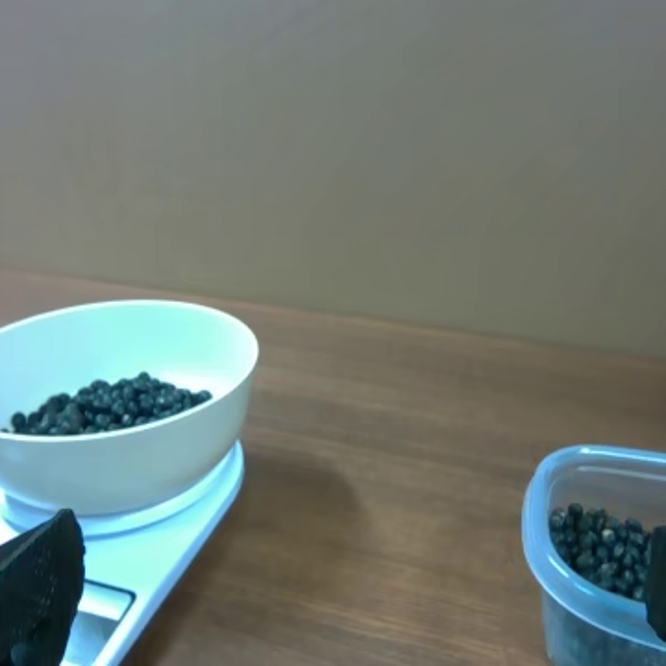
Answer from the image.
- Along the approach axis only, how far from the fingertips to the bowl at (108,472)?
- 15.7 cm.
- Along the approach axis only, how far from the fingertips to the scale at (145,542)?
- 16.9 cm.
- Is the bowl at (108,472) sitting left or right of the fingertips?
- Left.
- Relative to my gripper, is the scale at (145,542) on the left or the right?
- Left.
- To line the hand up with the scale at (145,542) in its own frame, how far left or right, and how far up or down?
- 12.3 cm left / 16.3 cm down.
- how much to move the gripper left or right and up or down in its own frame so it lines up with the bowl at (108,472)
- 12.7 cm left / 10.7 cm down.
